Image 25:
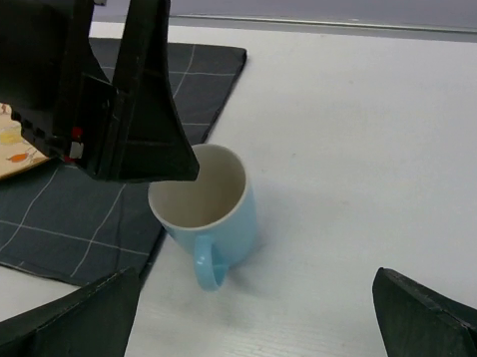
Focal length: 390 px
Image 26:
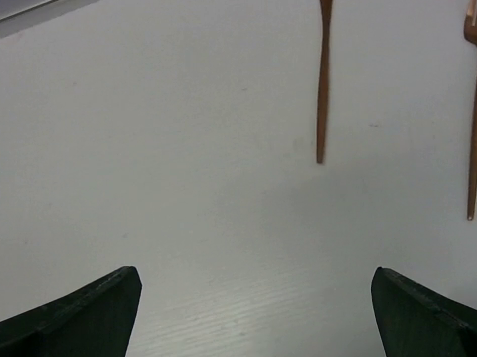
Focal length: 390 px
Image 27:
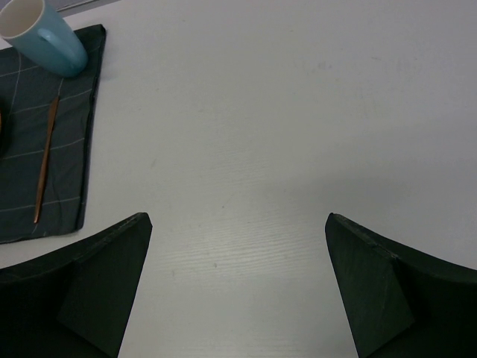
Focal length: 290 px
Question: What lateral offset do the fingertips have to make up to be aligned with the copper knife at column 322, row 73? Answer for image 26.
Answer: right 60 millimetres

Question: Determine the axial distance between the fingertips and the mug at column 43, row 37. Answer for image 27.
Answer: 327 millimetres

